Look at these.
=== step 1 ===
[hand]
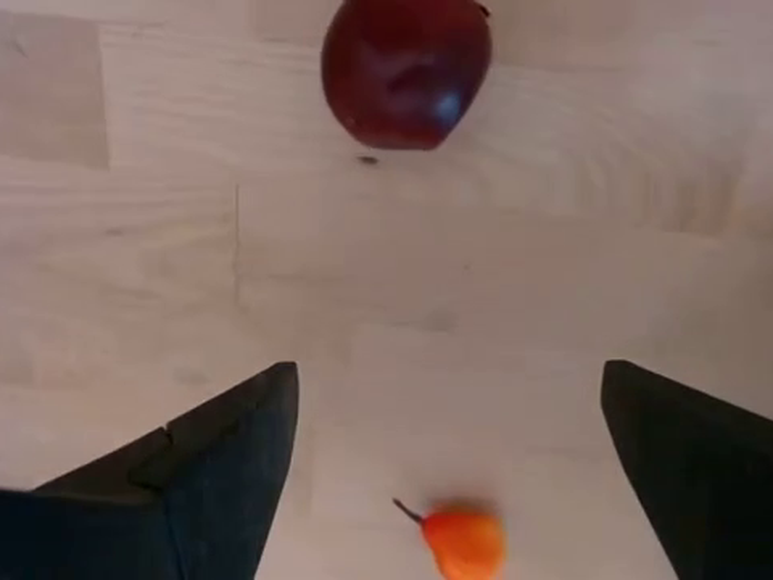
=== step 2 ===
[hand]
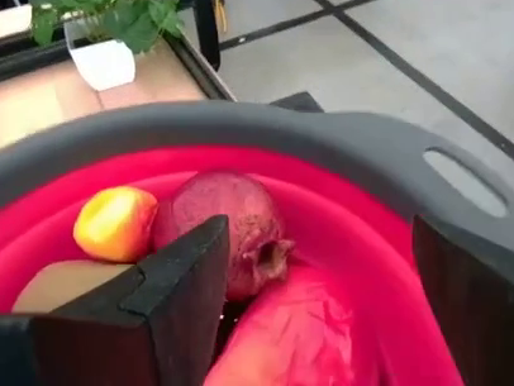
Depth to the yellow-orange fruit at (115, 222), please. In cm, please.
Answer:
14.5 cm
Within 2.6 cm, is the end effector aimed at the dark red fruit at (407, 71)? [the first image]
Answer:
no
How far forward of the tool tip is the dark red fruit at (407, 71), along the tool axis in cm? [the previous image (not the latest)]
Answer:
5.3 cm
